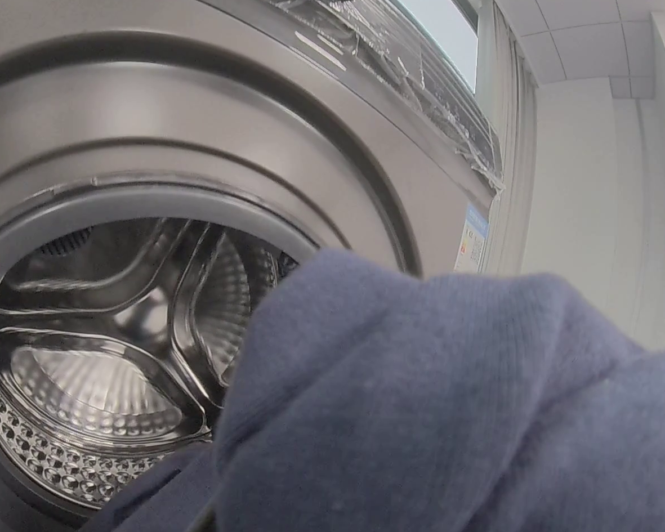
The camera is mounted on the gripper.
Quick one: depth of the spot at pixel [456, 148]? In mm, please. 260 mm
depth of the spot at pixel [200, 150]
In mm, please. 138 mm
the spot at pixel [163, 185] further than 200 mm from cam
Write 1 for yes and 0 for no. 0
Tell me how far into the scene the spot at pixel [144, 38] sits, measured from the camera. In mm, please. 101 mm
